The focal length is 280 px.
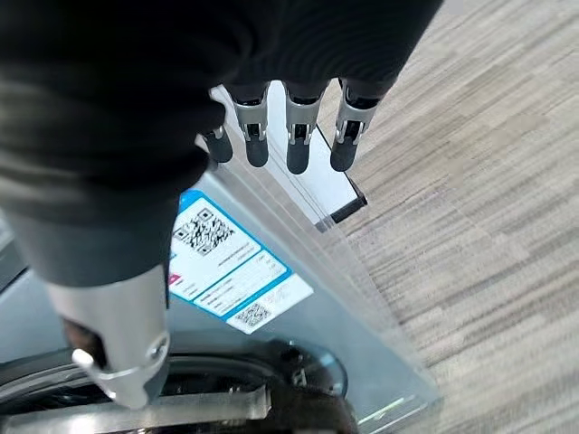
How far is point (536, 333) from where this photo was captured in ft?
1.73

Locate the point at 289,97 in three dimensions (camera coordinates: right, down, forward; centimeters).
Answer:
(0.7, -5.7, 12.5)

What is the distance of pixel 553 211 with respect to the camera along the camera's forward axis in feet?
2.03

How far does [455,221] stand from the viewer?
73.0 centimetres

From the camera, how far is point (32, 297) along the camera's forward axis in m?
0.16

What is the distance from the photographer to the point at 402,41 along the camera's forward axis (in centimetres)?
7.1

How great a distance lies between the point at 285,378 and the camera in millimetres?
246

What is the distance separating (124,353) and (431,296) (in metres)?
0.72

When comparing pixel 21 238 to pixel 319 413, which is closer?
pixel 21 238

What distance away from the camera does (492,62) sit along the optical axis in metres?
0.96

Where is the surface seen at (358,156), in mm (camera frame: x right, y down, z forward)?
(312, -268, 1063)

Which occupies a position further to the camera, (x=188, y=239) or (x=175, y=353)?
(x=175, y=353)

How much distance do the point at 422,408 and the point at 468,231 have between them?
0.41 m

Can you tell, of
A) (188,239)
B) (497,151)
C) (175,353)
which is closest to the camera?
(188,239)

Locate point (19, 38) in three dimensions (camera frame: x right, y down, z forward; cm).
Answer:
(-3.8, -2.8, 4.2)

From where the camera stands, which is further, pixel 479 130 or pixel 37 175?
pixel 479 130

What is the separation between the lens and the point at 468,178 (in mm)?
772

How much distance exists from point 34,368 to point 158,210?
18.5cm

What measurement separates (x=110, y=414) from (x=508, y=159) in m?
0.95

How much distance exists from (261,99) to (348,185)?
74.7 cm

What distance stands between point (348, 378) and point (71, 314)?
32.4 cm

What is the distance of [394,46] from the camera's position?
0.07 m

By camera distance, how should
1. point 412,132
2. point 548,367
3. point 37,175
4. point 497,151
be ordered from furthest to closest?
point 412,132 → point 497,151 → point 548,367 → point 37,175
